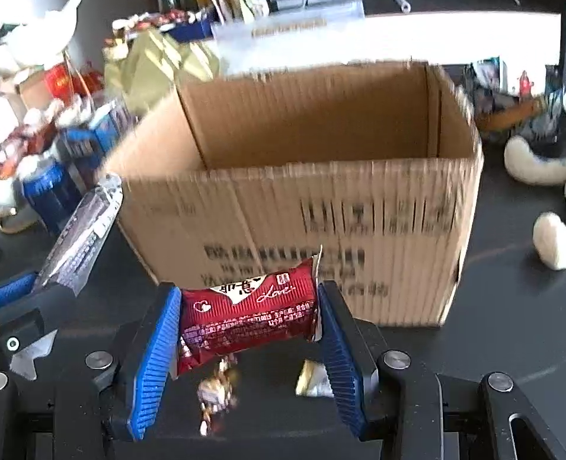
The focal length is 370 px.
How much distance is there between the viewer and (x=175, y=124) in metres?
0.31

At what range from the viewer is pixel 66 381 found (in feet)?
0.21

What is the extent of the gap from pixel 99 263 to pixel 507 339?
16.21 inches

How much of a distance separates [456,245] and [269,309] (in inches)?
5.16

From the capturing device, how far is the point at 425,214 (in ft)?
0.59

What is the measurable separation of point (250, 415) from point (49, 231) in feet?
1.05

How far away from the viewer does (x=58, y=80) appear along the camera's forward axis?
200.1 cm

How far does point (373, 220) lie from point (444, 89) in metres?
0.12

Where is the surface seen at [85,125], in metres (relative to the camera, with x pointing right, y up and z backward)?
(-0.224, 0.116, -0.358)

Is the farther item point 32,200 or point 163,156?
point 32,200

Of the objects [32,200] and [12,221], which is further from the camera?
[12,221]

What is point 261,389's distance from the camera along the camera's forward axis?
0.823 feet

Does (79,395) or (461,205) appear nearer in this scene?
(79,395)

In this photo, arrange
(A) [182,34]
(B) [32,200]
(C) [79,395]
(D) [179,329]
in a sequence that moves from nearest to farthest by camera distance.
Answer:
(C) [79,395]
(D) [179,329]
(B) [32,200]
(A) [182,34]

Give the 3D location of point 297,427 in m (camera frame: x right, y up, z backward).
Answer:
(0.013, -0.136, -0.225)

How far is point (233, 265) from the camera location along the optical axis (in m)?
0.25

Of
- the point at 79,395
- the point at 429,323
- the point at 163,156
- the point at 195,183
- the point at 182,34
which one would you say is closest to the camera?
the point at 79,395

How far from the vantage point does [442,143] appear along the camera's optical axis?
10.09 inches

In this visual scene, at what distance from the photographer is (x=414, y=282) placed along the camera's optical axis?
22.2 centimetres

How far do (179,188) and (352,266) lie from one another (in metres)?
0.11

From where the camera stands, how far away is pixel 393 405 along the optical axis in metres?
0.07

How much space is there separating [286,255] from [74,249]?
12.6cm

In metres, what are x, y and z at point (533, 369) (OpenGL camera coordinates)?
(0.187, -0.107, -0.210)
